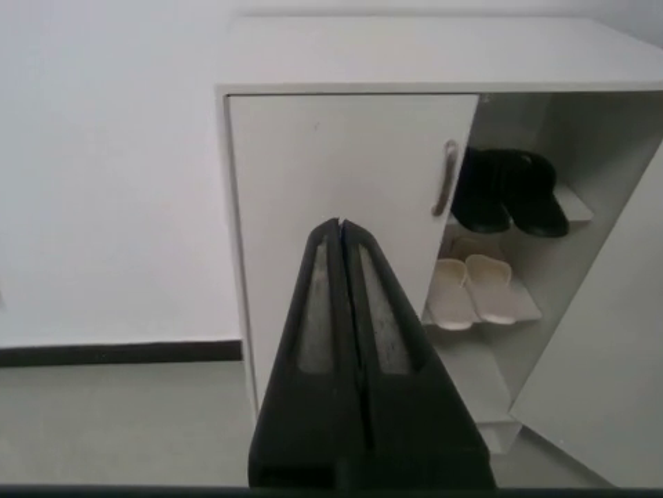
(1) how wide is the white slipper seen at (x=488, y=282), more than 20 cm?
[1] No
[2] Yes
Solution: 1
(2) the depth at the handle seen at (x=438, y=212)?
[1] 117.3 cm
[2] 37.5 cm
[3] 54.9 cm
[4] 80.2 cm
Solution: 3
